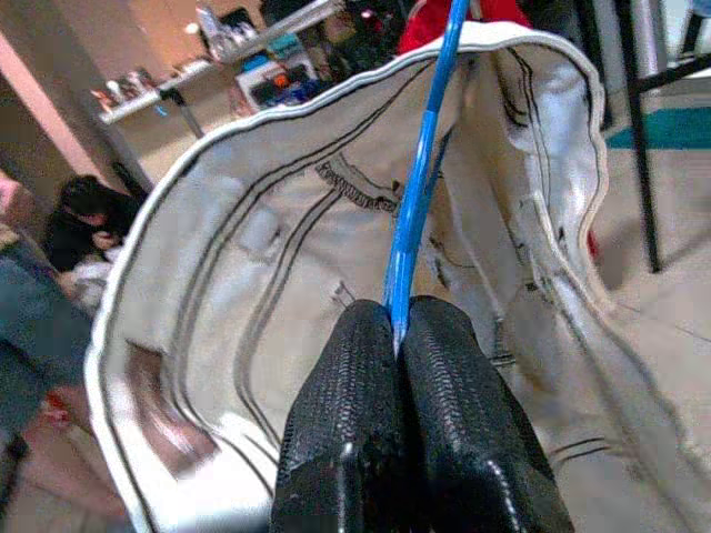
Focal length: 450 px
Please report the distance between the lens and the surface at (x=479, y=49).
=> 0.138 m
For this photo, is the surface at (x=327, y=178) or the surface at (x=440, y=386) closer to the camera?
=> The surface at (x=440, y=386)
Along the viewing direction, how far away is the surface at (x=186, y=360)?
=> 0.148 m
